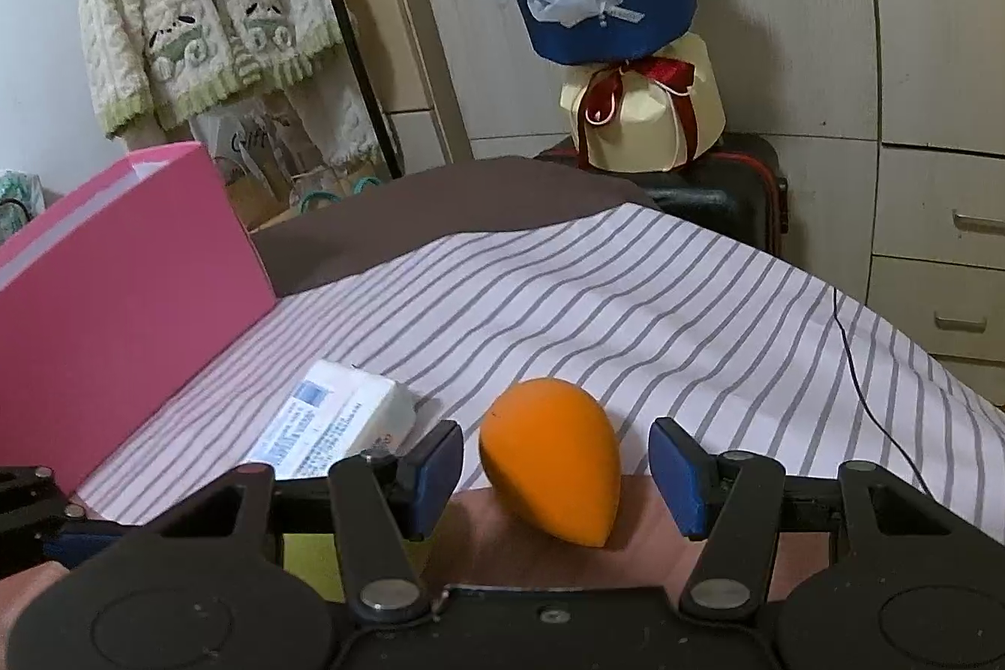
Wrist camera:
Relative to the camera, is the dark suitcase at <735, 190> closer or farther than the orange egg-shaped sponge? farther
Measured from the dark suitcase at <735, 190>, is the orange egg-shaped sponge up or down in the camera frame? down
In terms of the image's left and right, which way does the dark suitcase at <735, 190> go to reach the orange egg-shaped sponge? left
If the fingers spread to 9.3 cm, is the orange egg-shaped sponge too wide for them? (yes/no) no
